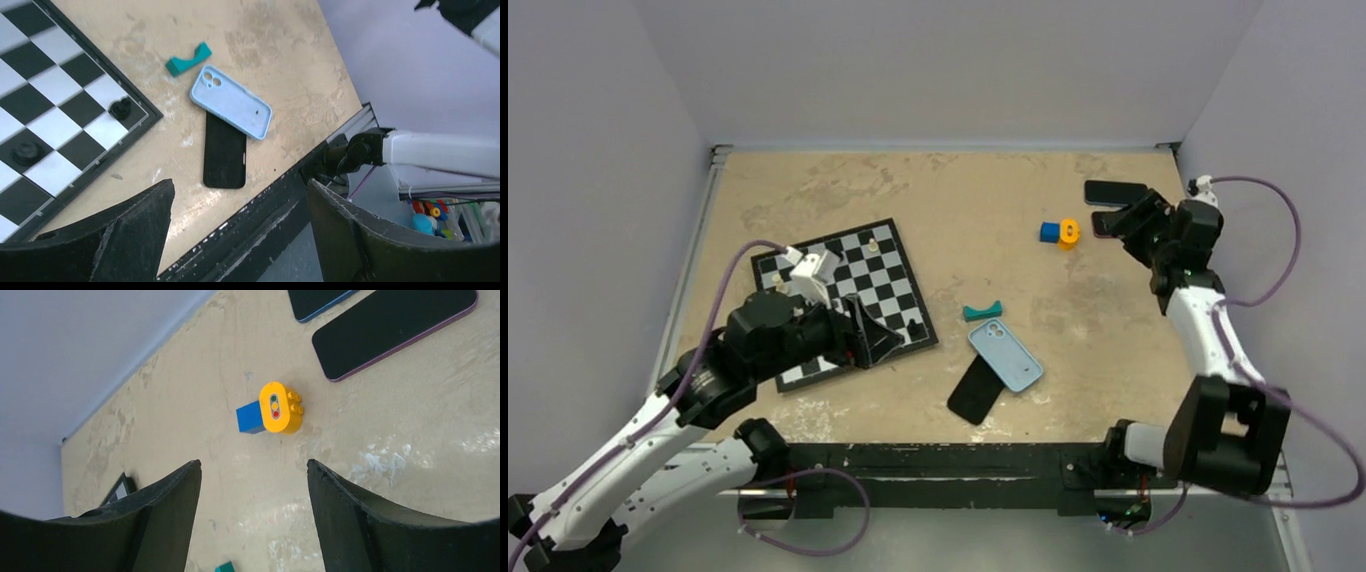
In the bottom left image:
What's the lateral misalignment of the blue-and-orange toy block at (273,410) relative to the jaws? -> Laterally, the blue-and-orange toy block at (273,410) lies away from the gripper tips by 24 mm to the right.
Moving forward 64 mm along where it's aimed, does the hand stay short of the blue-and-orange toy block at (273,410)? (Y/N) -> Y.
